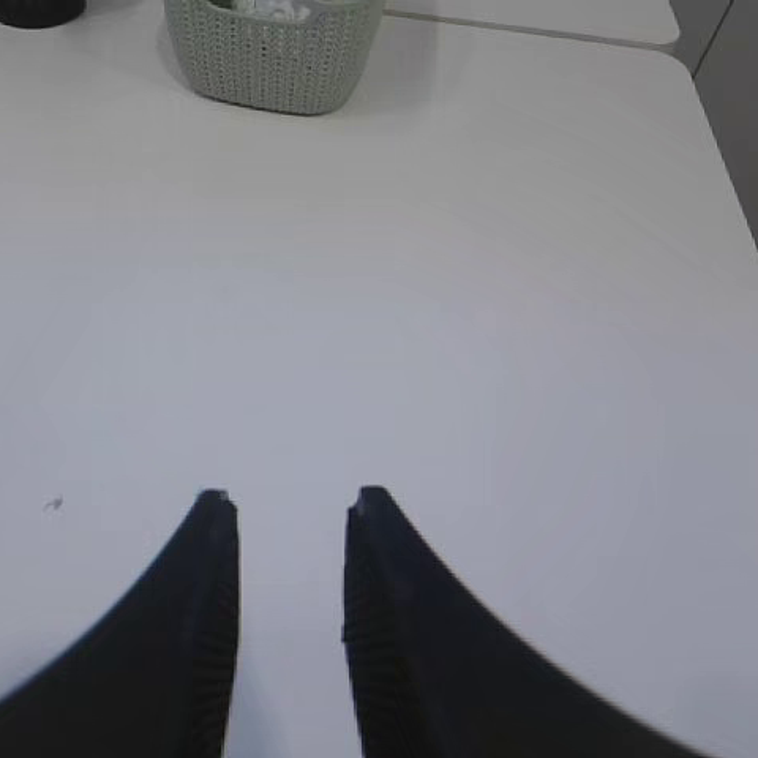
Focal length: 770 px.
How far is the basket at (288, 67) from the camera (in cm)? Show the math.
Physical size ≈ 13.4 cm
Edge pixels: (177, 57), (365, 57)
Size in the image = 365 − 177 = 188 px
Depth = focal length × physical size ÷ size in the image = 770 × 13.4 ÷ 188 = 54.9 cm
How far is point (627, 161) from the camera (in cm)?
56.1
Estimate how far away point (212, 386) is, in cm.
40.8
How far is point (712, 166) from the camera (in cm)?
56.5
